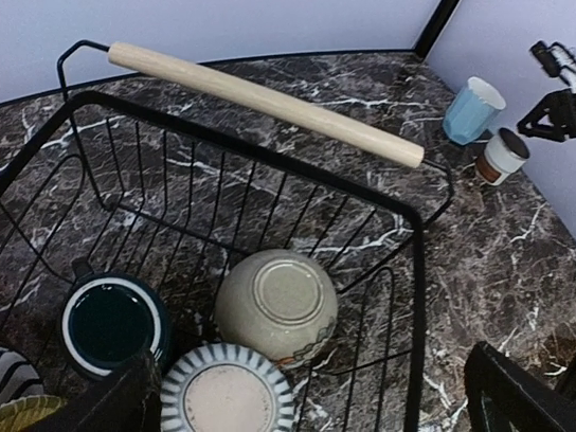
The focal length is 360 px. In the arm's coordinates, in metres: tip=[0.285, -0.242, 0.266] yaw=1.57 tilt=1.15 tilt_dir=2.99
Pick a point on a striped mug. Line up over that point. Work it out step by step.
Striped mug: at (228, 392)
Spot straight below the gripper: (239, 408)
Error right in the picture ≈ -0.008 m
Error up in the picture ≈ 0.010 m
Picture right, in the arm's axes = (cos(yaw), sin(yaw)) = (cos(1.57), sin(1.57)) = (0.001, 1.000)
Picture up, in the arm's axes = (-sin(yaw), cos(yaw)) = (-1.000, 0.001)
Move = error right × picture right + error up × picture up = -0.008 × (0.001, 1.000) + 0.010 × (-1.000, 0.001) = (-0.010, -0.008) m
Target = tip + move = (0.285, -0.242) + (-0.010, -0.008) = (0.275, -0.250) m
Length of the move = √((-0.010)² + (-0.008)²) = 0.013 m
Lined up to begin with (within 0.02 m)? 0.013 < 0.02, so yes
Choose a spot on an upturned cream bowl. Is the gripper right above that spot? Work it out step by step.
Upturned cream bowl: at (279, 303)
Spot straight below the gripper: (239, 408)
Error right in the picture ≈ 0.028 m
Error up in the picture ≈ 0.085 m
Picture right, in the arm's axes = (cos(yaw), sin(yaw)) = (cos(1.57), sin(1.57)) = (0.001, 1.000)
Picture up, in the arm's axes = (-sin(yaw), cos(yaw)) = (-1.000, 0.001)
Move = error right × picture right + error up × picture up = 0.028 × (0.001, 1.000) + 0.085 × (-1.000, 0.001) = (-0.085, 0.028) m
Target = tip + move = (0.285, -0.242) + (-0.085, 0.028) = (0.200, -0.214) m
Length of the move = √((-0.085)² + 0.028²) = 0.089 m
Lined up (within 0.02 m)? 0.089 ≥ 0.02, so no
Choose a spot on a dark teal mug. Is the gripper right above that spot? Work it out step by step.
Dark teal mug: at (111, 324)
Spot straight below the gripper: (239, 408)
Error right in the picture ≈ -0.091 m
Error up in the picture ≈ 0.042 m
Picture right, in the arm's axes = (cos(yaw), sin(yaw)) = (cos(1.57), sin(1.57)) = (0.001, 1.000)
Picture up, in the arm's axes = (-sin(yaw), cos(yaw)) = (-1.000, 0.001)
Move = error right × picture right + error up × picture up = -0.091 × (0.001, 1.000) + 0.042 × (-1.000, 0.001) = (-0.042, -0.091) m
Target = tip + move = (0.285, -0.242) + (-0.042, -0.091) = (0.243, -0.333) m
Length of the move = √((-0.042)² + (-0.091)²) = 0.100 m
Lined up (within 0.02 m)? 0.100 ≥ 0.02, so no
